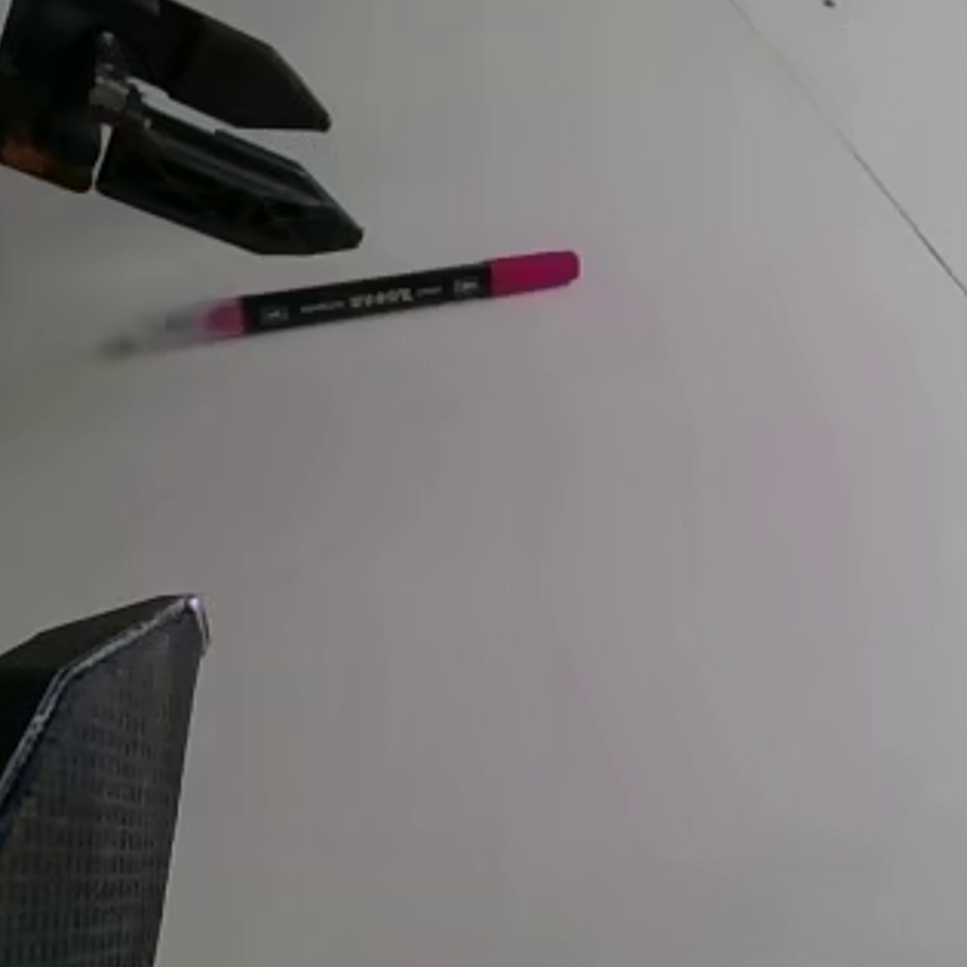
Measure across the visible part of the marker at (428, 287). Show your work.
Real size: about 13.5 cm
Edge pixels: (169, 328), (579, 264)
Size in the image = sqrt((579 - 169)^2 + (328 - 264)^2) = 415 px
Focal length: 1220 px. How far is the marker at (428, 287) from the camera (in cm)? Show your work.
Distance from the camera = focal length * real size / size in the image = 1220 * 13.5 / 415 = 39.7 cm
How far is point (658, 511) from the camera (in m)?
0.333
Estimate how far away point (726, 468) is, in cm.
34.8
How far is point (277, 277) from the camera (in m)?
0.396
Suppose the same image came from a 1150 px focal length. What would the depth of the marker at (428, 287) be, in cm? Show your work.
Distance from the camera = focal length * real size / size in the image = 1150 * 13.5 / 415 = 37.4 cm
